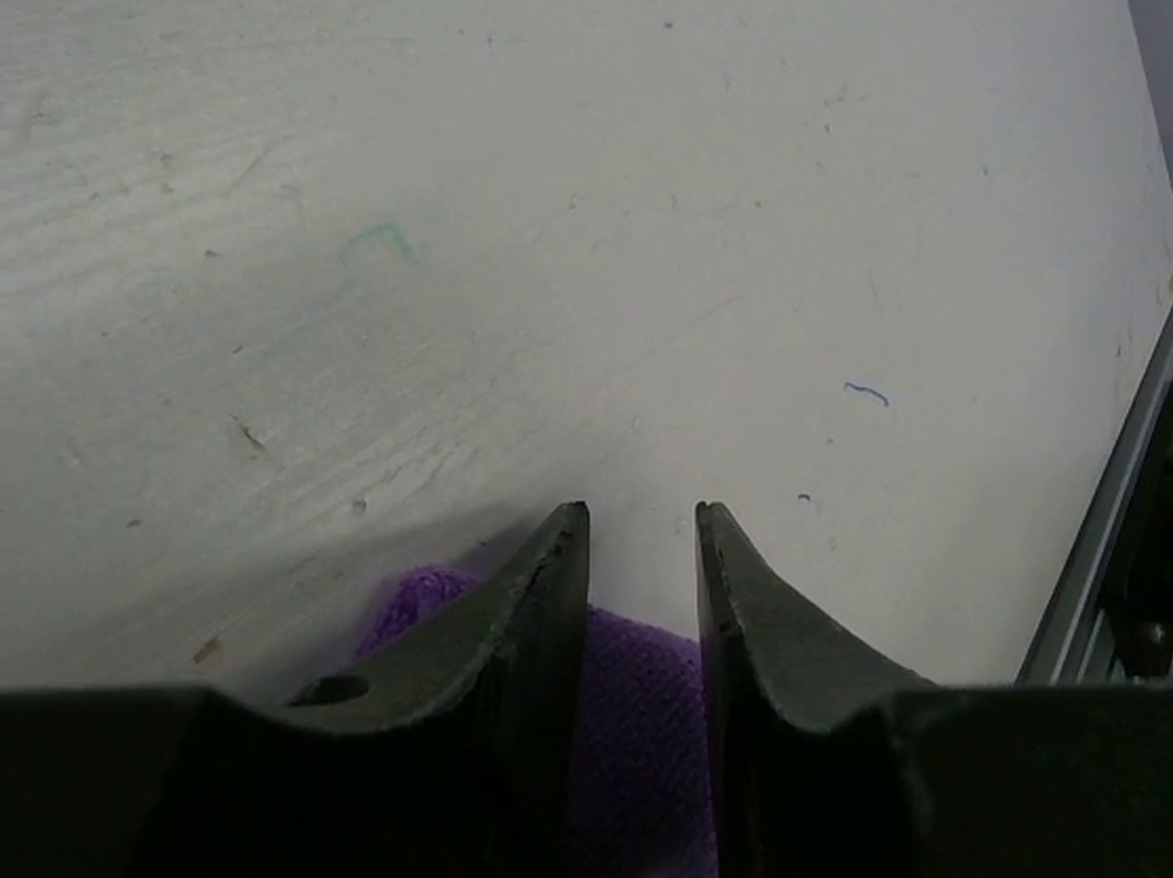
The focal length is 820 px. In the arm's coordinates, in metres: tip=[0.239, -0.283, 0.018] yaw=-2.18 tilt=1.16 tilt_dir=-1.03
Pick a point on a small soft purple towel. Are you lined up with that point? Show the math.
Small soft purple towel: at (639, 824)
Where the gripper would land if lowered straight down: (585, 513)
Gap right in the picture ≈ -0.011 m, ignoring height (the point only appears right of the landing spot because of the viewpoint)
Gap up in the picture ≈ -0.048 m
Picture right, in the arm's axes = (cos(yaw), sin(yaw)) = (cos(-2.18), sin(-2.18)) = (-0.572, -0.820)
Picture up, in the arm's axes = (-sin(yaw), cos(yaw)) = (0.820, -0.572)
Move = gap right × picture right + gap up × picture up = -0.011 × (-0.572, -0.820) + (-0.048) × (0.820, -0.572) = (-0.033, 0.036) m
Target = tip + move = (0.239, -0.283) + (-0.033, 0.036) = (0.206, -0.247) m
Length of the move = √((-0.033)² + 0.036²) = 0.049 m
Lined up (within 0.02 m)? 0.049 ≥ 0.02, so no
